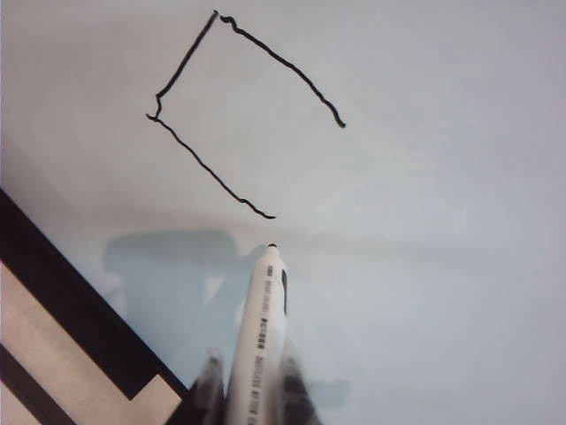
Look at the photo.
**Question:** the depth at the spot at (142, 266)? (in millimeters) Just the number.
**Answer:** 278

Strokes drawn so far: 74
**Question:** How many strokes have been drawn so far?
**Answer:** 74 strokes

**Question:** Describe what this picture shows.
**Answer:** A white marker with a black tip is held over a pale surface with a few wobbly black lines drawn on it, and dark strips cross the lower left corner.

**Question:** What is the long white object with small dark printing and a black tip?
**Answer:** A pen or marker

